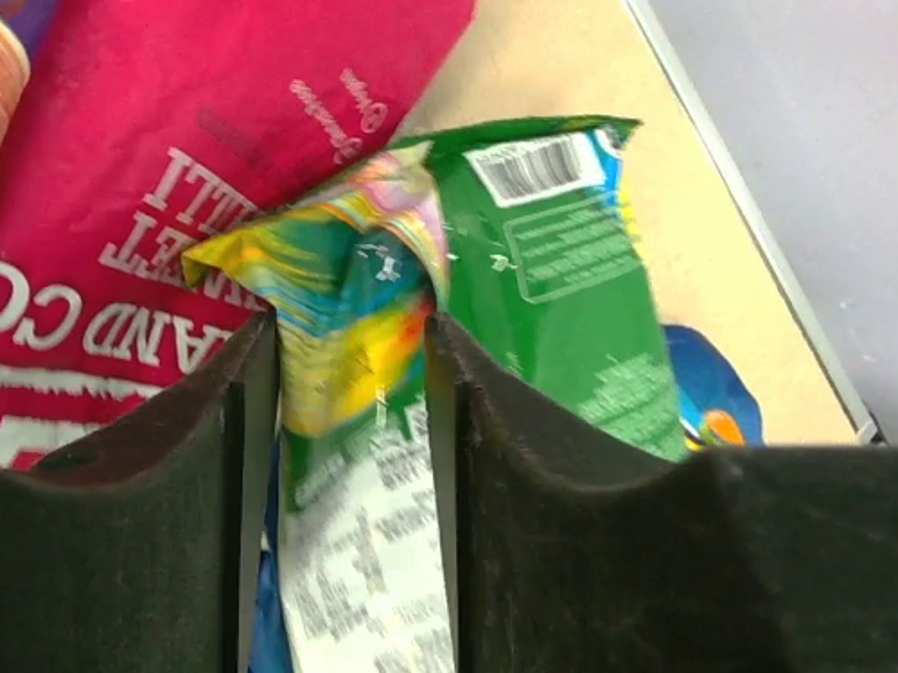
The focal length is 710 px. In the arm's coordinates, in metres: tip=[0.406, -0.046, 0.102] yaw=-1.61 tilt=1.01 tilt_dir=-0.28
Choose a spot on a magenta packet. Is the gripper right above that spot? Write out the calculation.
Magenta packet: pixel (221, 137)
Where the gripper would land: (347, 328)
Error right in the picture ~ -0.029 m
Error up in the picture ~ 0.036 m
Picture right, in the arm's axes = (cos(yaw), sin(yaw)) = (cos(-1.61), sin(-1.61)) = (-0.039, -0.999)
Picture up, in the arm's axes = (-sin(yaw), cos(yaw)) = (0.999, -0.039)
Move = error right * picture right + error up * picture up = -0.029 * (-0.039, -0.999) + 0.036 * (0.999, -0.039) = (0.037, 0.028) m
Goal = tip + move = (0.406, -0.046) + (0.037, 0.028) = (0.443, -0.018) m
Length of the move = sqrt(0.037**2 + 0.028**2) = 0.046 m
Lined up (within 0.02 m)? 0.046 >= 0.02, so no
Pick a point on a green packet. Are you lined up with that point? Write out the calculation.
Green packet: pixel (545, 298)
Where the gripper would land: (347, 328)
Error right in the picture ~ 0.055 m
Error up in the picture ~ 0.006 m
Picture right, in the arm's axes = (cos(yaw), sin(yaw)) = (cos(-1.61), sin(-1.61)) = (-0.039, -0.999)
Picture up, in the arm's axes = (-sin(yaw), cos(yaw)) = (0.999, -0.039)
Move = error right * picture right + error up * picture up = 0.055 * (-0.039, -0.999) + 0.006 * (0.999, -0.039) = (0.004, -0.055) m
Goal = tip + move = (0.406, -0.046) + (0.004, -0.055) = (0.410, -0.101) m
Length of the move = sqrt(0.004**2 + (-0.055)**2) = 0.055 m
Lined up (within 0.02 m)? 0.055 >= 0.02, so no
